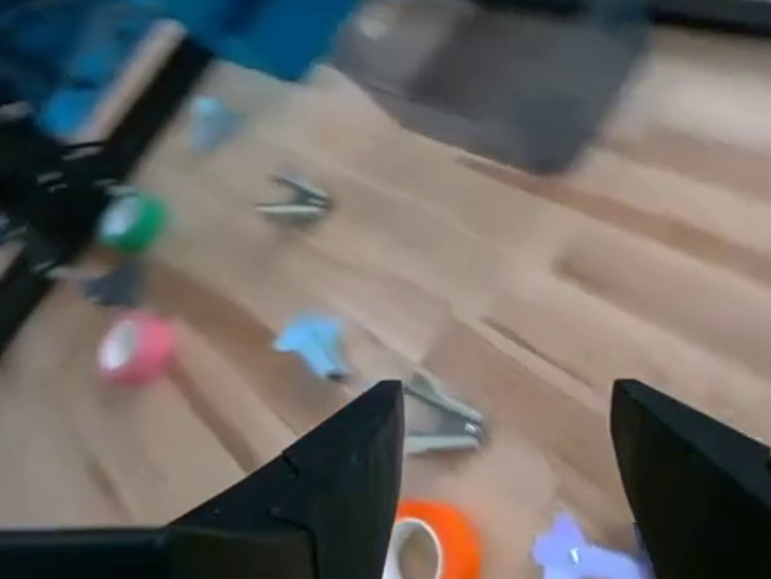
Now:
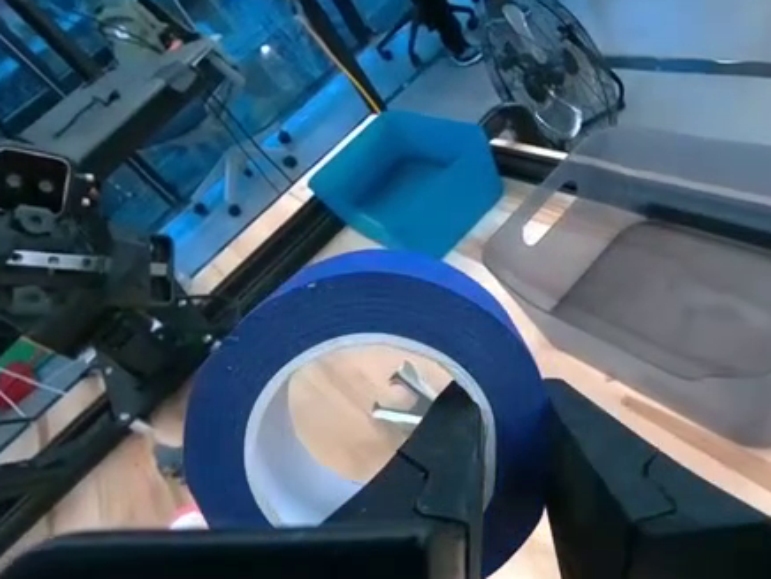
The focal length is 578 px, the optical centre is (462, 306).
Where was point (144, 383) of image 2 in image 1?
[50, 231]
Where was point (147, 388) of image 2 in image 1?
[56, 236]
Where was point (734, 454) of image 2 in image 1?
[544, 186]
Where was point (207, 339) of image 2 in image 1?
[105, 182]
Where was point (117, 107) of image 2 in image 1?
out of view
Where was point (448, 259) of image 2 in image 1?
[314, 70]
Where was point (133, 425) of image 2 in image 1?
[53, 273]
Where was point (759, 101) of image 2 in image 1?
out of view
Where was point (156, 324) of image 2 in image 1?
[43, 177]
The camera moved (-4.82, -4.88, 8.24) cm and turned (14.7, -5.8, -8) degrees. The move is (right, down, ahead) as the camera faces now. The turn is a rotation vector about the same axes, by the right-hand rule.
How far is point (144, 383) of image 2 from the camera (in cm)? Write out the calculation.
Match in image 1: (50, 231)
Lens distortion: small
Corrected for the turn = (50, 231) rotated by (-14.7, 5.8, 8) degrees = (140, 331)
Shift in y = 331 − 383 = -52 px
Pixels from centre = 331 − 306 = 25 px
Depth = (focal length × move down − pixels from centre × move ahead) / shift = (578 × (-4.88) − 25 × 8.24) / (-52) = (-2820.64 − 206) / (-52) = -3026.64 / (-52) = 58.2 cm
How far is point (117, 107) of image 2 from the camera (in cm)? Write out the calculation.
Match in image 1: out of view, so can't triangulate
Depth by eye ≈ 100.8 cm
